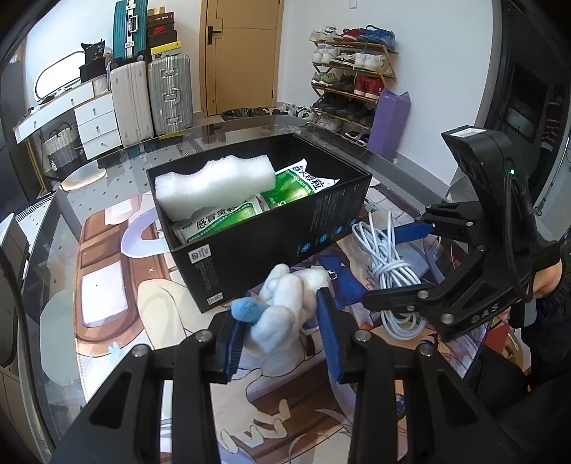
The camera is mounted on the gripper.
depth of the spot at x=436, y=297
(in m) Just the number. 0.108
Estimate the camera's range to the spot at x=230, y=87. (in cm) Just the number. 194.6
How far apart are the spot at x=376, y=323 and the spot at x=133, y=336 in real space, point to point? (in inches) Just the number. 7.8
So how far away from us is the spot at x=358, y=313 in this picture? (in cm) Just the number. 16.8
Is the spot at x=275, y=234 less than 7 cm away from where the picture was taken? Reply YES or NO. NO
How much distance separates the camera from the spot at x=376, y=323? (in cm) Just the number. 16.1
